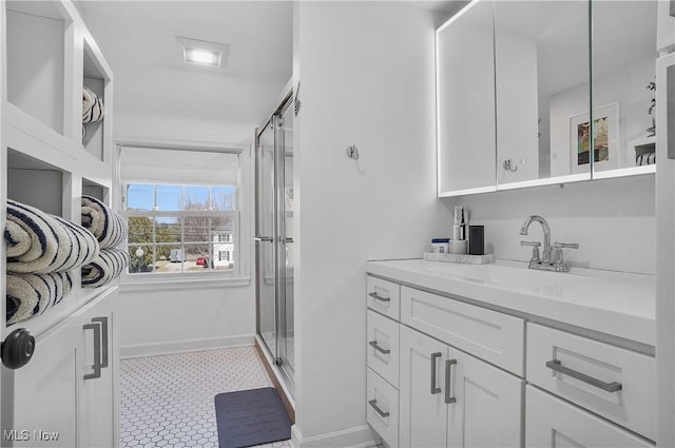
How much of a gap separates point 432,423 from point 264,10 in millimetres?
2298

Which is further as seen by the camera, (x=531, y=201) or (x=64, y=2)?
(x=531, y=201)

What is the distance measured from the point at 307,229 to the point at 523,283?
36.8 inches

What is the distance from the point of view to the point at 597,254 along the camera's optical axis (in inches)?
54.4

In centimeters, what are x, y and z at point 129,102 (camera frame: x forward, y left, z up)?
(296, 170, 99)

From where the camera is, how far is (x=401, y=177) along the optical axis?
190cm

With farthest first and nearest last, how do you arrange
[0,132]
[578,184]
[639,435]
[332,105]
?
[332,105]
[578,184]
[639,435]
[0,132]

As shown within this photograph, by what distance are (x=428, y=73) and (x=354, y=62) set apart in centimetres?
45

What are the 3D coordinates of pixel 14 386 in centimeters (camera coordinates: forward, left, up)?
(64, 57, -29)

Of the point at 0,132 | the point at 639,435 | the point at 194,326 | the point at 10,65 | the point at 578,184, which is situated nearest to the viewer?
the point at 0,132

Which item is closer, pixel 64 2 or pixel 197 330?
pixel 64 2

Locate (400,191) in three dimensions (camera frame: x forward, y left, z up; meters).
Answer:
(1.90, -0.33, 0.17)

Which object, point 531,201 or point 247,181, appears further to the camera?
point 247,181

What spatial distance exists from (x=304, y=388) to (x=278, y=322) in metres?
0.88

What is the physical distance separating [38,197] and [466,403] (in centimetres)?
145

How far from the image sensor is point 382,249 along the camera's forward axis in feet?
6.07

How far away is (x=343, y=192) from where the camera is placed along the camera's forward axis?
178 cm

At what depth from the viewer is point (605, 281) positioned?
1.20 m

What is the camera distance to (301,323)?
67.8 inches

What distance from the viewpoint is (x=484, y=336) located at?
111 centimetres

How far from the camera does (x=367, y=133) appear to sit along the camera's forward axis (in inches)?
72.0

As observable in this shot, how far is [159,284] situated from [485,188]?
8.92 ft

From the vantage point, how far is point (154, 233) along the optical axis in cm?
324
